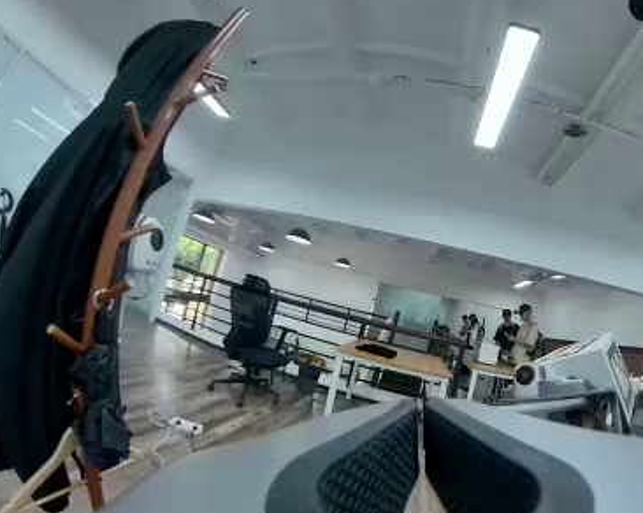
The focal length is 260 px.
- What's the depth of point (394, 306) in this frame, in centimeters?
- 416.5 centimeters
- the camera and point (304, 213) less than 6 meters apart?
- yes
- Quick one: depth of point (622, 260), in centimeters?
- 209.2 centimeters
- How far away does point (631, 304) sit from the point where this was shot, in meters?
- 2.317 meters
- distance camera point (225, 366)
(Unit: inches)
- 132.2 inches
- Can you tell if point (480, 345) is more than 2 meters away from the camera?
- yes
